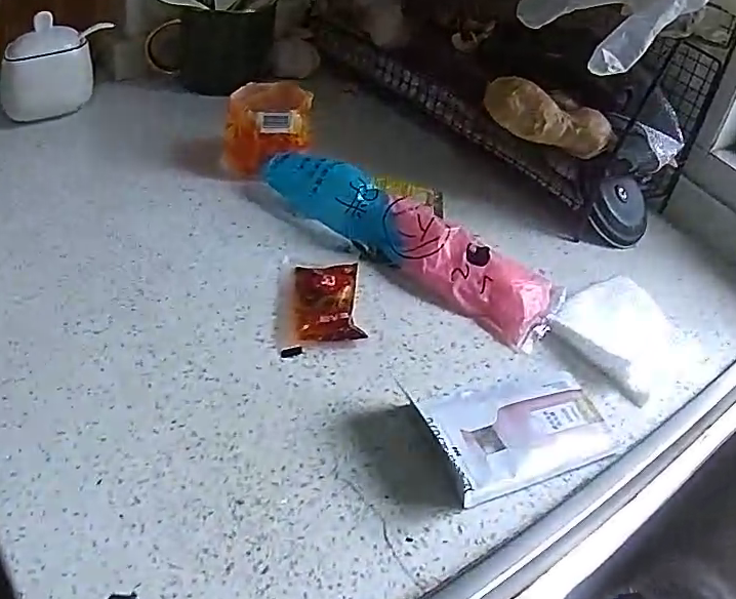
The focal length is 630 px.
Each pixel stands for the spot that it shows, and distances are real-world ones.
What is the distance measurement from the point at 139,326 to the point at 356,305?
0.115 m

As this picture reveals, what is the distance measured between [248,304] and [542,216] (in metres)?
0.246

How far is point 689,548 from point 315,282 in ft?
1.134

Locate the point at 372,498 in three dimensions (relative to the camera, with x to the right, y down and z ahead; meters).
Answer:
(0.002, 0.081, 0.243)

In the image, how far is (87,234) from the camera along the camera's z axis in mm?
357

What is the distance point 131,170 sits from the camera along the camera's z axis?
42.4 cm

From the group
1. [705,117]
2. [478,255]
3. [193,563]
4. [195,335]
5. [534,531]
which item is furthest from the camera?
[705,117]

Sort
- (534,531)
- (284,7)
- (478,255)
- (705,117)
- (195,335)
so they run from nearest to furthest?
(534,531), (195,335), (478,255), (705,117), (284,7)

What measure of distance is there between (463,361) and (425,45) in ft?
1.133

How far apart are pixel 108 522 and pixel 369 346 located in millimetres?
155

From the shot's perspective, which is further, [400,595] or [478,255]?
[478,255]

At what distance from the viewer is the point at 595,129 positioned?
0.414m

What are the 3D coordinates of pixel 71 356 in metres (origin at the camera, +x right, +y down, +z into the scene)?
(-0.144, 0.022, 0.279)

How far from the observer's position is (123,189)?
0.404 meters

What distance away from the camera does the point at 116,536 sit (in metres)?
0.211

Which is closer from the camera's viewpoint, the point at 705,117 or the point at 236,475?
the point at 236,475

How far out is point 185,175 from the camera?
16.77 inches

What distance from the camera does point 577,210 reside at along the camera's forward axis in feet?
1.443

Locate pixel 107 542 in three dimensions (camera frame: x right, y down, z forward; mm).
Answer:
(-100, 88, 209)

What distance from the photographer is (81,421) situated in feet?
0.822

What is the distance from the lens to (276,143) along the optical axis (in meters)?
0.412

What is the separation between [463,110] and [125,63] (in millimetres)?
328

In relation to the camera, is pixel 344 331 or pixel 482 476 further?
pixel 344 331
